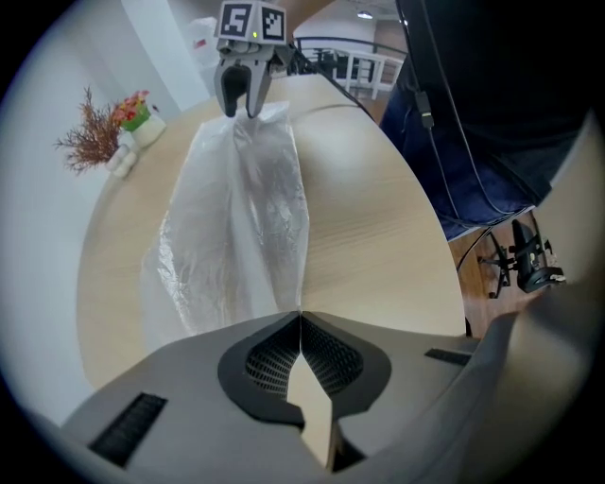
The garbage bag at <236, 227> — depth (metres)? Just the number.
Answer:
0.161
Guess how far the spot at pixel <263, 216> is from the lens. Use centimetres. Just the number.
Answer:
16.3
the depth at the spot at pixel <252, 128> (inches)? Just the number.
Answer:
8.7
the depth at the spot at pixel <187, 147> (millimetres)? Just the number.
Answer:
233
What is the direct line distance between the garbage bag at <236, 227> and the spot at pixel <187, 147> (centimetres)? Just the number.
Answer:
26.2
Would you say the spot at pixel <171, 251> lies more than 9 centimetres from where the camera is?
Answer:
Yes
